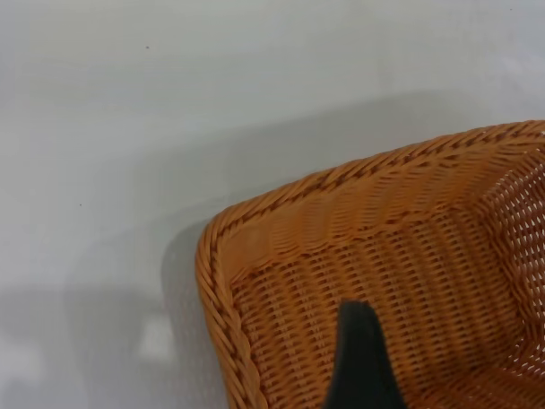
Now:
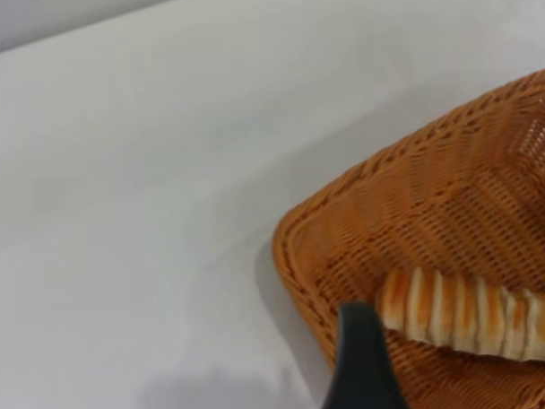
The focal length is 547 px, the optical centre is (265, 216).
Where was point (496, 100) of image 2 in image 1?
[484, 140]
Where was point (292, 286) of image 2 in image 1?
[210, 301]
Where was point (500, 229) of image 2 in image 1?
[442, 276]
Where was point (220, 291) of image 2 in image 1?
[116, 274]
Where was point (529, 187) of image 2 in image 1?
[481, 237]
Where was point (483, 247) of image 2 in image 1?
[420, 291]
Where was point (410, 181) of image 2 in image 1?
[369, 203]
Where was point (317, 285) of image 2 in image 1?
[234, 295]
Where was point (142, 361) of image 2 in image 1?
out of view
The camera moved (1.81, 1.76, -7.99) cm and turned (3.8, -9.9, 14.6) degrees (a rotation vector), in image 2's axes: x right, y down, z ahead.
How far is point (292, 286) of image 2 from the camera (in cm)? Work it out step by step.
In image 1: (210, 301)
Lens distortion: small
Corrected for the turn = (210, 301) rotated by (-3.8, 9.9, -14.6) degrees = (332, 338)
Disparity in y = 338 - 286 = 52 px
Pixels from centre = 338 - 216 = 122 px
Depth = (focal length * move down - pixels from centre * move ahead) / disparity = (547 * 1.76 - 122 * (-7.99)) / 52 = (962.72 - (-974.78)) / 52 = 1937.5 / 52 = 37.3 cm
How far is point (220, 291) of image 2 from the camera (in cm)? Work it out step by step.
In image 1: (116, 274)
Lens distortion: small
Corrected for the turn = (116, 274) rotated by (-3.8, 9.9, -14.6) degrees = (235, 332)
Disparity in y = 332 - 291 = 41 px
Pixels from centre = 332 - 216 = 116 px
Depth = (focal length * move down - pixels from centre * move ahead) / disparity = (547 * 1.76 - 116 * (-7.99)) / 41 = (962.72 - (-926.84)) / 41 = 1889.56 / 41 = 46.1 cm
